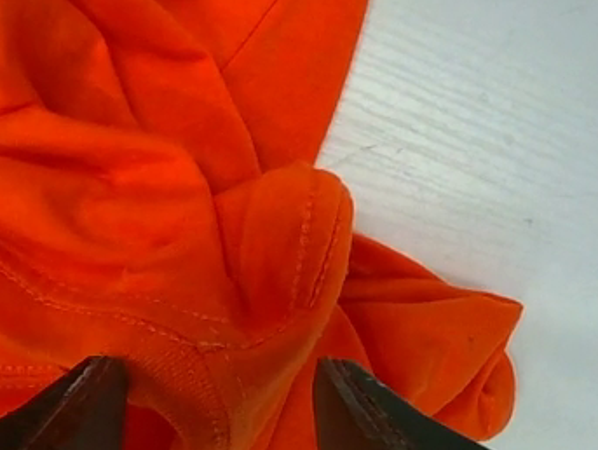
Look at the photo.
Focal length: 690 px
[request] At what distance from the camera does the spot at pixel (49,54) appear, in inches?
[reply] 7.2in
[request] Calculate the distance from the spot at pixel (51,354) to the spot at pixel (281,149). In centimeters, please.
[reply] 10.3cm
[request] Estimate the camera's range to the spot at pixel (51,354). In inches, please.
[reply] 6.2in
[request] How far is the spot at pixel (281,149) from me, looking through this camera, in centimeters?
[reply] 22.6cm
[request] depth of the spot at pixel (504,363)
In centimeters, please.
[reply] 24.8cm
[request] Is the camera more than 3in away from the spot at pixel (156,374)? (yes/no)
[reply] yes
